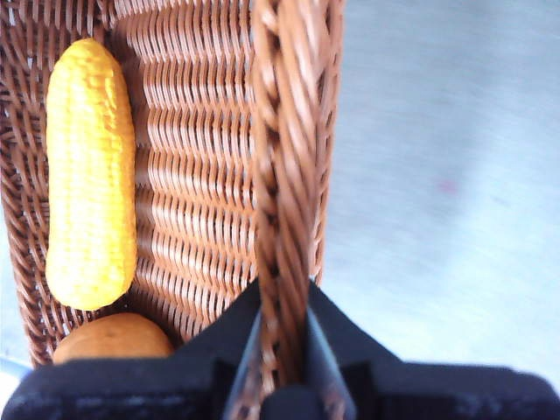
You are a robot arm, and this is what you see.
### Which of the spot at (106, 66) and the spot at (544, 200) is the camera farther from?
That's the spot at (544, 200).

### Guess how far the potato at (115, 336) is from the lens. Answer in millimetres.
I'd say 210 millimetres.

### More than 400 millimetres between the camera and the spot at (361, 205)?
no

### Please report the distance between the lens and the spot at (462, 261). Answer in millimetres.
Maybe 291 millimetres.

### depth of the spot at (410, 212)
Answer in millimetres.
294 millimetres or so.

### How far apart, point to point, are the spot at (361, 205) and the spot at (17, 105)? Answer in millimetres.
Estimated: 228 millimetres.

### Estimate how far the spot at (106, 66) lies from the potato at (115, 336) in the physical scene. Answer in millimetres.
Looks like 141 millimetres.

